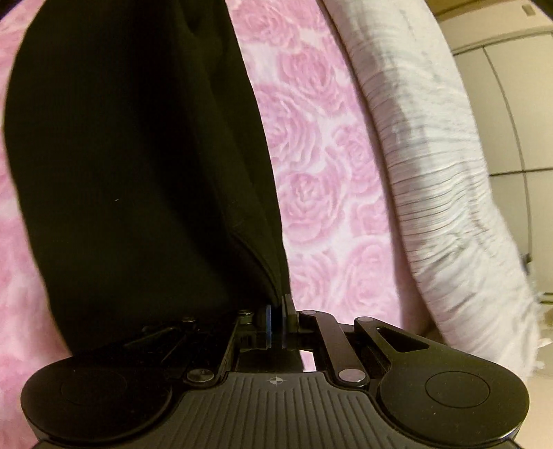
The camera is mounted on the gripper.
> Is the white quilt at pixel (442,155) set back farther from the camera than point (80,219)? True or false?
true
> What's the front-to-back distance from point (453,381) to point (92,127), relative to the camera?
approx. 4.4 inches
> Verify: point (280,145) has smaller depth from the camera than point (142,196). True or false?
false
